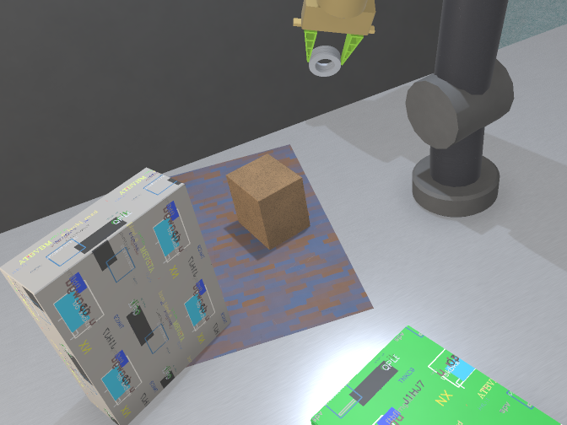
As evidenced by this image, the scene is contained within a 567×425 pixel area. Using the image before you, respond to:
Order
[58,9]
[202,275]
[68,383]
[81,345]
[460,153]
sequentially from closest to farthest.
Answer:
[81,345]
[202,275]
[68,383]
[460,153]
[58,9]

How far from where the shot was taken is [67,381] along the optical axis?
2.050 feet

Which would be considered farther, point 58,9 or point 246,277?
point 58,9

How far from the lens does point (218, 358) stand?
0.615m

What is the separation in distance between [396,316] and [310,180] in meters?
0.291

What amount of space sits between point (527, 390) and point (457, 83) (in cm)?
33.4

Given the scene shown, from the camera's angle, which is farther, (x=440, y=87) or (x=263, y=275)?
(x=263, y=275)

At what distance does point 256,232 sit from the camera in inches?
29.40

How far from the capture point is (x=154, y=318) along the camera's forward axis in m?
0.550

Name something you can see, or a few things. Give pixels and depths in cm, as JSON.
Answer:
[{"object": "box", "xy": [124, 293], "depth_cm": 50.9}]

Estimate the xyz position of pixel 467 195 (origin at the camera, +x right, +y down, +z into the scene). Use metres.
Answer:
(0.236, -0.022, 0.705)

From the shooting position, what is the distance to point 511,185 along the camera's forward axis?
76.0 centimetres

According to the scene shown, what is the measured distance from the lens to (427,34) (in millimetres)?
1434

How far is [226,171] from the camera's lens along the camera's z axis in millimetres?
894

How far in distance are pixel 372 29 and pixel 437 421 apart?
57.4 cm

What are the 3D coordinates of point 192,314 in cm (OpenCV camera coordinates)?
(-9.6, 10.9, 59.3)

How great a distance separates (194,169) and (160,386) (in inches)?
16.14

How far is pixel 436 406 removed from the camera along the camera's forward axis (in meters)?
0.507
